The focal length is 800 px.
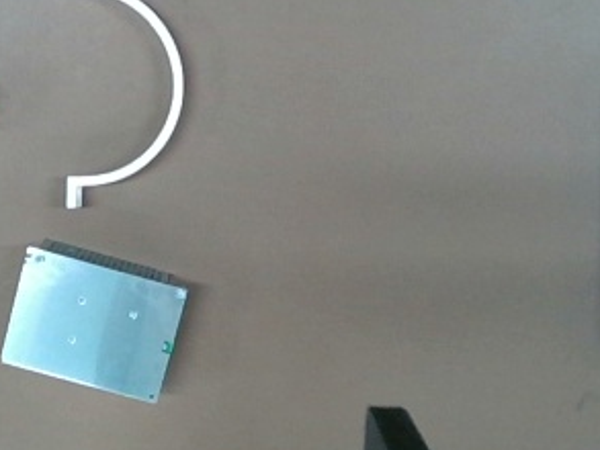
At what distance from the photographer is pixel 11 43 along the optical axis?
602mm

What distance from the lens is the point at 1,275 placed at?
638 mm

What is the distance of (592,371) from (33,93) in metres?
0.516

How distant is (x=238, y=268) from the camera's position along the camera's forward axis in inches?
26.00

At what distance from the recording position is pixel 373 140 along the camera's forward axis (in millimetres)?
653

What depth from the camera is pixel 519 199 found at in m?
0.677

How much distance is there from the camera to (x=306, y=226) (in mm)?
660

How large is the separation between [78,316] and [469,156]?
1.110 ft

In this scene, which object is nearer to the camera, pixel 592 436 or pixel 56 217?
pixel 56 217

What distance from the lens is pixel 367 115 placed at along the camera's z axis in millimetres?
649

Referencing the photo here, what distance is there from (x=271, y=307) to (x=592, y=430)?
0.290 m

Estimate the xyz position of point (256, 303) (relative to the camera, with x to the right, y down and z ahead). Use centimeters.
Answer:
(-3.7, 6.4, 66.8)

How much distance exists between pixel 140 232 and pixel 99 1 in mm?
190

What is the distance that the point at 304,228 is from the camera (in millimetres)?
660

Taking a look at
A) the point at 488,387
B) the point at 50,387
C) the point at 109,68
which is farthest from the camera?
the point at 488,387

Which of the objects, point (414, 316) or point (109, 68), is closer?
point (109, 68)

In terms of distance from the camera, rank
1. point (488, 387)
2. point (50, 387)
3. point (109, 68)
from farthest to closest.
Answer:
point (488, 387)
point (50, 387)
point (109, 68)

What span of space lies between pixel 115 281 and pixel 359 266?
20.0 cm

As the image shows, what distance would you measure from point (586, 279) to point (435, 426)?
0.573 ft

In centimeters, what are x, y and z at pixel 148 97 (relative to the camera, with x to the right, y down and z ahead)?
(-12.2, -10.3, 62.4)

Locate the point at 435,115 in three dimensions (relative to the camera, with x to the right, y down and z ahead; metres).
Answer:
(0.107, -0.089, 0.655)

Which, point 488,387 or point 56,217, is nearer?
point 56,217

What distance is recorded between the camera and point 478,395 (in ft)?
2.316
